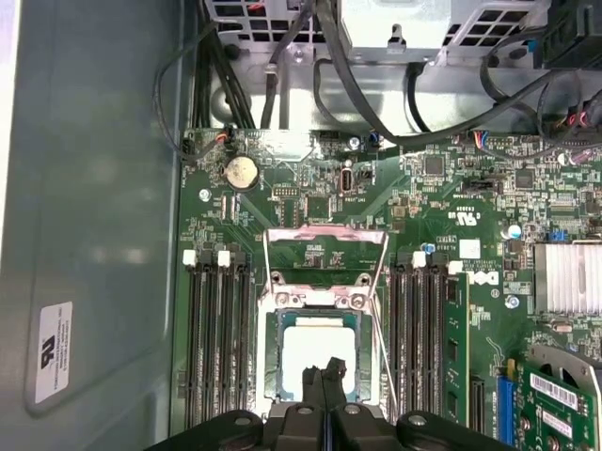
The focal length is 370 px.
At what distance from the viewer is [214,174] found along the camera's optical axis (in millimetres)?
240

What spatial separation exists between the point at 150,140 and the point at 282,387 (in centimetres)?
16.2

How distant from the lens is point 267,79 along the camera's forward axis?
0.259m

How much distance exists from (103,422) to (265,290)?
108 millimetres

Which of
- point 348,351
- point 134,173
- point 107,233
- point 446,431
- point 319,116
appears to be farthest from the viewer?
point 319,116

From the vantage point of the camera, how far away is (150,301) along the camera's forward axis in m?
0.204

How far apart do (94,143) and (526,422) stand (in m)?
0.257

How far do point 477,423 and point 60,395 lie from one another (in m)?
0.224

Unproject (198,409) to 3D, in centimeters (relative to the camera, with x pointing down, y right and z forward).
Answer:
(11.0, -6.2, 22.8)

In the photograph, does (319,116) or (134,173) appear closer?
(134,173)

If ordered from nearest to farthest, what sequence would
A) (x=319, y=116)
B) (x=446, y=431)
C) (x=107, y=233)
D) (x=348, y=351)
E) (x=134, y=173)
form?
(x=446, y=431) < (x=107, y=233) < (x=134, y=173) < (x=348, y=351) < (x=319, y=116)

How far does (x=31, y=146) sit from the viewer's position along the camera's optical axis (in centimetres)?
10.9

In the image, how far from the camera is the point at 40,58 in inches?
4.34

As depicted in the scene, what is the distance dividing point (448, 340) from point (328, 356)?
0.072 meters

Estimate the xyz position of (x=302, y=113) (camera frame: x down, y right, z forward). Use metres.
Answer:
(-0.081, 0.002, 0.258)

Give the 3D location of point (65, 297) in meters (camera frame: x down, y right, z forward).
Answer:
(0.023, -0.082, 0.128)

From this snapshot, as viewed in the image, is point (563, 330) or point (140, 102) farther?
point (563, 330)

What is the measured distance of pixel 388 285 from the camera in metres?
0.233

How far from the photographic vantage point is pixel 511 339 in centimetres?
23.1

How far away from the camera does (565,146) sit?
234 millimetres

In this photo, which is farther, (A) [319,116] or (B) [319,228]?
(A) [319,116]

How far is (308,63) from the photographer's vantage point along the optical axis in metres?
0.259

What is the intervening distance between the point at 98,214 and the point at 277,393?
148 mm
